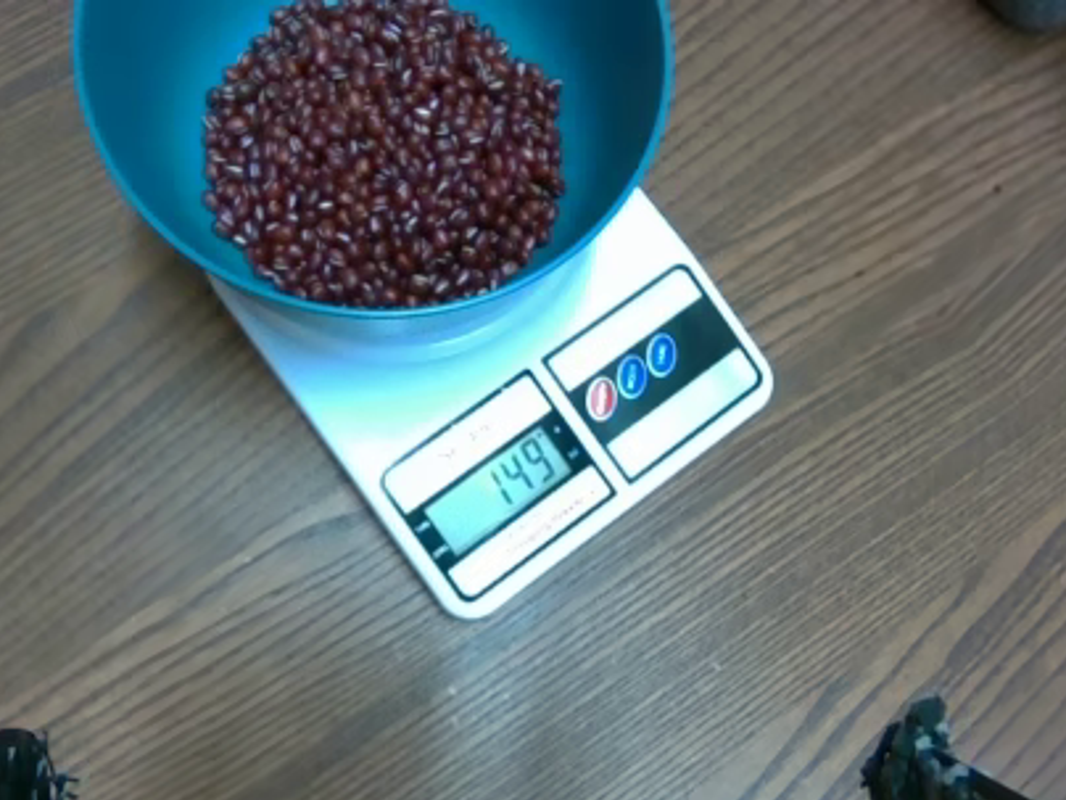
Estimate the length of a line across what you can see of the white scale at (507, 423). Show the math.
True size ≈ 15.0 cm
Edge pixels: (338, 457), (667, 223)
Size in the image = √((667 − 338)² + (457 − 223)²) = 404 px
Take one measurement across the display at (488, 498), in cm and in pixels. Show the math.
True size ≈ 5.0 cm
Edge pixels: (442, 533), (554, 450)
Size in the image = √((554 − 442)² + (533 − 450)²) = 139 px
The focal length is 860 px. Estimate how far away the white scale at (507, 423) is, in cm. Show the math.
Depth = focal length × true size / size in the image = 860 × 15.0 / 404 = 31.9 cm
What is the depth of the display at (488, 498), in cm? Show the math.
Depth = focal length × true size / size in the image = 860 × 5.0 / 139 = 30.9 cm
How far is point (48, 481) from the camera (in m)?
0.309
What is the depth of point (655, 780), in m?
0.307
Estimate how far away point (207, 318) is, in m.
0.325
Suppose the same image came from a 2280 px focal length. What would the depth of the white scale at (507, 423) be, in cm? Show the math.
Depth = focal length × true size / size in the image = 2280 × 15.0 / 404 = 84.7 cm
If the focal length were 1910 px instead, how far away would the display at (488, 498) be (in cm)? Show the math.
Depth = focal length × true size / size in the image = 1910 × 5.0 / 139 = 68.7 cm
